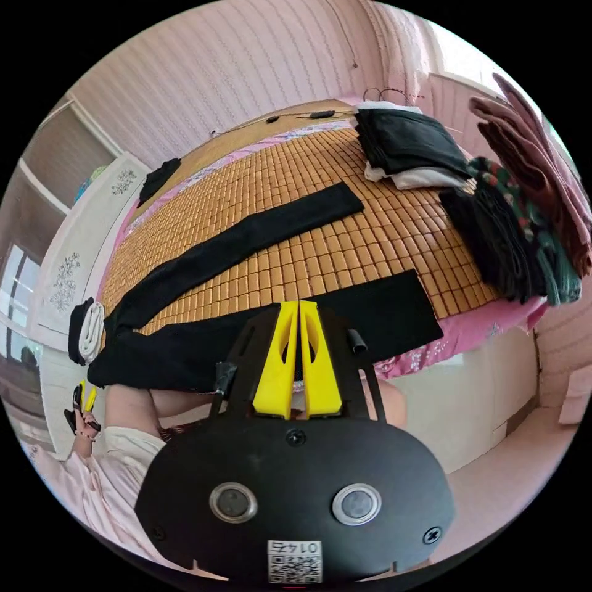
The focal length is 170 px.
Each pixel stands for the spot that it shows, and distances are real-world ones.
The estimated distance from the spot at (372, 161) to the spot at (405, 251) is 23.3 cm.
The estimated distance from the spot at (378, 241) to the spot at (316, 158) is 36.5 cm.
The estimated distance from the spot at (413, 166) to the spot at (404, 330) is 34.3 cm.
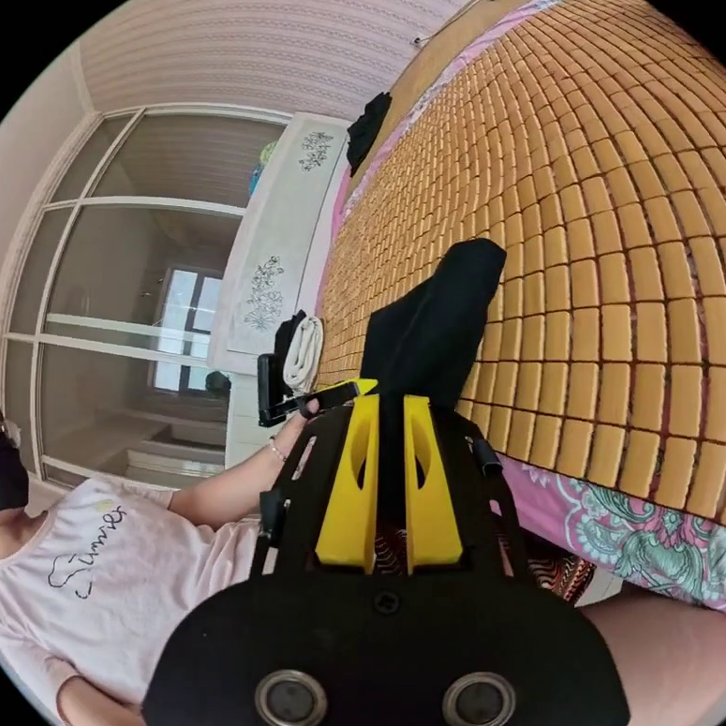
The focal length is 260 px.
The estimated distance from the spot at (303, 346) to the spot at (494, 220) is 75.3 cm.
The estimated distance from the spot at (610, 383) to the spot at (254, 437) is 155.3 cm.
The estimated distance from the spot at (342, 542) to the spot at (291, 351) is 87.9 cm.
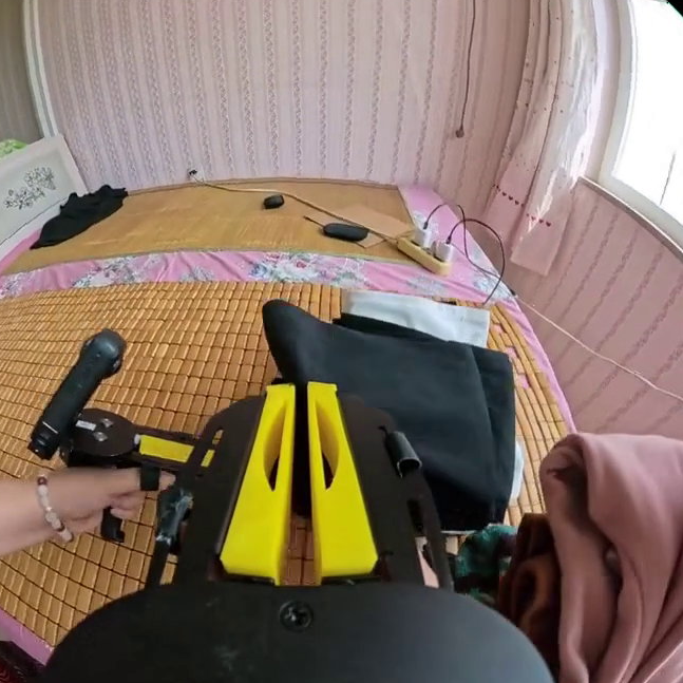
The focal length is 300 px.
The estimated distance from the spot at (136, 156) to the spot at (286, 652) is 196.6 cm.
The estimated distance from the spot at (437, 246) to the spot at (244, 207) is 74.1 cm.
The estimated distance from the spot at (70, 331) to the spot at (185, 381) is 39.3 cm.
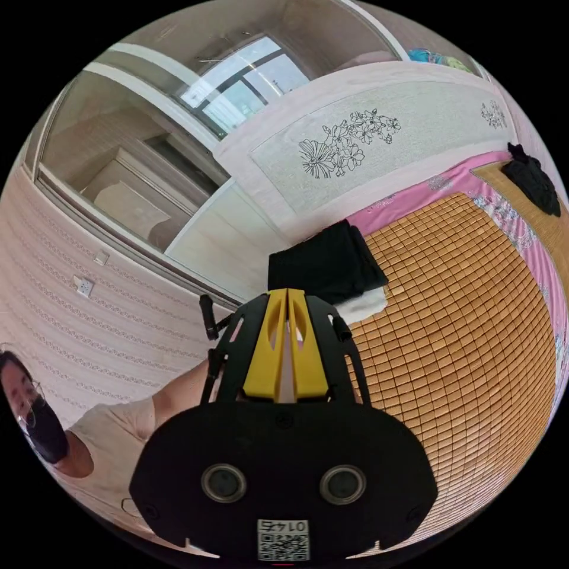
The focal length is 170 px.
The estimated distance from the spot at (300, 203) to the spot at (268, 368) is 65.1 cm.
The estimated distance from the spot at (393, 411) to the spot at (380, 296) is 29.1 cm.
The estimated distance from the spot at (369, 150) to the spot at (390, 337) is 62.2 cm.
